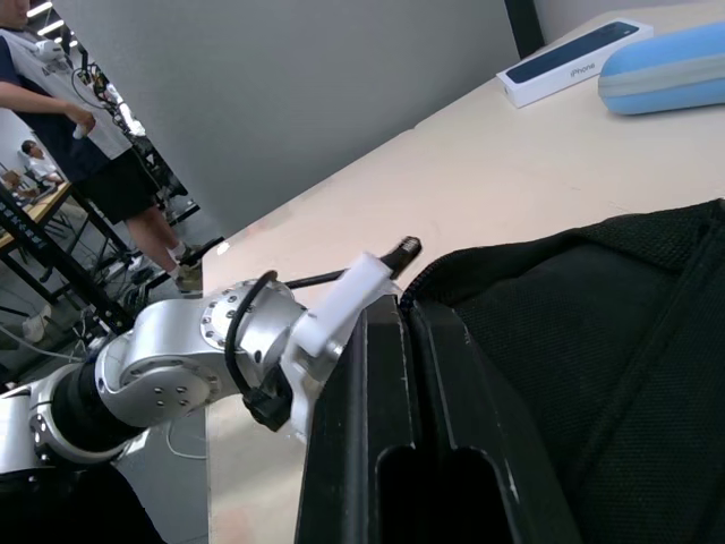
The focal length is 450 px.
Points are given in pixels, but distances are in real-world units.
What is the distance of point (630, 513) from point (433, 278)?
67 millimetres

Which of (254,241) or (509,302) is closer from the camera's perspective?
(509,302)

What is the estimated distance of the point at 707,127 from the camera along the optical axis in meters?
0.373

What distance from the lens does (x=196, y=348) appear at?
24.5 centimetres

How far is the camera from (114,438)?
10.93 inches

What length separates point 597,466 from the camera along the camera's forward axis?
0.079m

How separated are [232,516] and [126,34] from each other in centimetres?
62.9

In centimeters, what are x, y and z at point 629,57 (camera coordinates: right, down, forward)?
(25.3, -19.8, 41.7)

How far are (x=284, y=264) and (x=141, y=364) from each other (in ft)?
0.956

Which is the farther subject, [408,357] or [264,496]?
[264,496]

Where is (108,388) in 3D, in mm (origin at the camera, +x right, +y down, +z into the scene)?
(-146, 70, 254)

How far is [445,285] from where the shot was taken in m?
0.125

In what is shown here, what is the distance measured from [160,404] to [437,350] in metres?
0.240

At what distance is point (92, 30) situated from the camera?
596mm

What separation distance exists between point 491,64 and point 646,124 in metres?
0.408

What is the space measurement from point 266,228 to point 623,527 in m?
0.611

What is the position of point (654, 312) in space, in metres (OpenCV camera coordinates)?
(0.065, 0.010, 0.098)

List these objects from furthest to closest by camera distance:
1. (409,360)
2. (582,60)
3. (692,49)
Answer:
1. (582,60)
2. (692,49)
3. (409,360)

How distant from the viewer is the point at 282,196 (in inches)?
29.88

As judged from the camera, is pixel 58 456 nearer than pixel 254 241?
Yes

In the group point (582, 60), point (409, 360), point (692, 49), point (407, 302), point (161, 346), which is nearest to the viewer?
point (409, 360)

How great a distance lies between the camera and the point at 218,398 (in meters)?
0.271

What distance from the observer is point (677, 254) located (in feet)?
0.343
